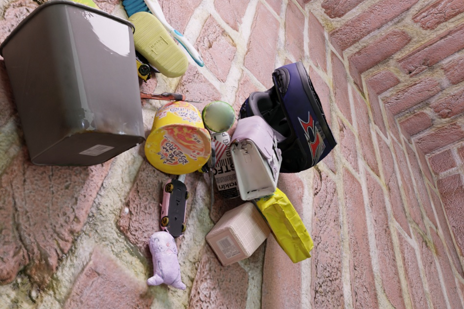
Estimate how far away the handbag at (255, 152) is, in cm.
105.9
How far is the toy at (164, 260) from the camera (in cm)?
82.3
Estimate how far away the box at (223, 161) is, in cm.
109.3
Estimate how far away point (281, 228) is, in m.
1.03
